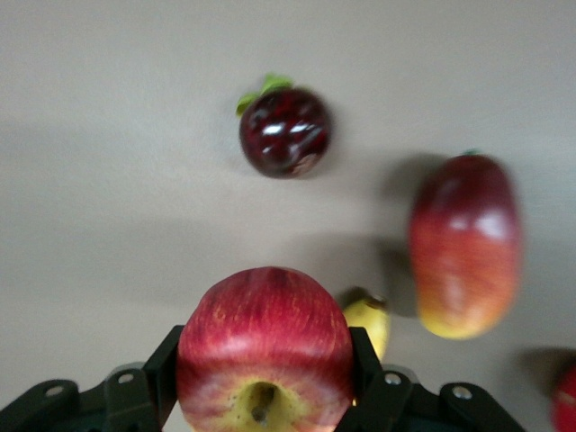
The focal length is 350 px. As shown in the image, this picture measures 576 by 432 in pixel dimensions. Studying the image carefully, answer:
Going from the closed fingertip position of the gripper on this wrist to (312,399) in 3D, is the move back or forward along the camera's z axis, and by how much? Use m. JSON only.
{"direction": "back", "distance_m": 0.042}

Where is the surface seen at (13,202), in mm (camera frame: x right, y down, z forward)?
(-230, -14, 287)

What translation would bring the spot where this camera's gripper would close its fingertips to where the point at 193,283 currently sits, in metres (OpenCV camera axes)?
(-0.069, -0.010, 0.121)

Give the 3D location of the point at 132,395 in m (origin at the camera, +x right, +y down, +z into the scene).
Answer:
(-0.046, 0.051, 0.101)

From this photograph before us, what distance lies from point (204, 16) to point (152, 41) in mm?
43

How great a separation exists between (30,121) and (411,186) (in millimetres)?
300

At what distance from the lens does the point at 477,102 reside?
0.788 feet

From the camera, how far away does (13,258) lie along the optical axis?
29.6 centimetres

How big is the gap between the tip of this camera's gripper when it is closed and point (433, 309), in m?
0.124

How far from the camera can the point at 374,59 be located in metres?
0.242

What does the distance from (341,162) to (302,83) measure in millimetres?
63

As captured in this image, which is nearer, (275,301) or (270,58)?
(275,301)

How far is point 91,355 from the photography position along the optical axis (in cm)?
30.5

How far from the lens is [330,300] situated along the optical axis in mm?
143

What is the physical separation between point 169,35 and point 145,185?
0.113m

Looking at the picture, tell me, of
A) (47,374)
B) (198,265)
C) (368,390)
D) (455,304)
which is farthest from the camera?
(47,374)

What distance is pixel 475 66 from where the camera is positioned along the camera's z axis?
23.6cm

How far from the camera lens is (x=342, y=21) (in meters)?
0.240

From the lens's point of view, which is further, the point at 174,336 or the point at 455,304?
the point at 455,304

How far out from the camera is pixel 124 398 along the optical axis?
0.100 meters

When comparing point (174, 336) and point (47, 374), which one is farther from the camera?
point (47, 374)

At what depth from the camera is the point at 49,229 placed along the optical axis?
28.8 centimetres

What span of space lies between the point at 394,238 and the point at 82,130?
0.256 meters

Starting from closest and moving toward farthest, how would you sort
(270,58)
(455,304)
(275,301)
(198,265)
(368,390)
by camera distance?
(368,390) → (275,301) → (455,304) → (270,58) → (198,265)

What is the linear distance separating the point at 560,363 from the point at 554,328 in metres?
0.028

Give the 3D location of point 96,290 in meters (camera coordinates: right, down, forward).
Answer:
(-0.165, 0.060, 0.294)

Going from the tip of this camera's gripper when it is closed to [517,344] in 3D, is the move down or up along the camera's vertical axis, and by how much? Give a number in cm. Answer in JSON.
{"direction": "down", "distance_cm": 3.4}
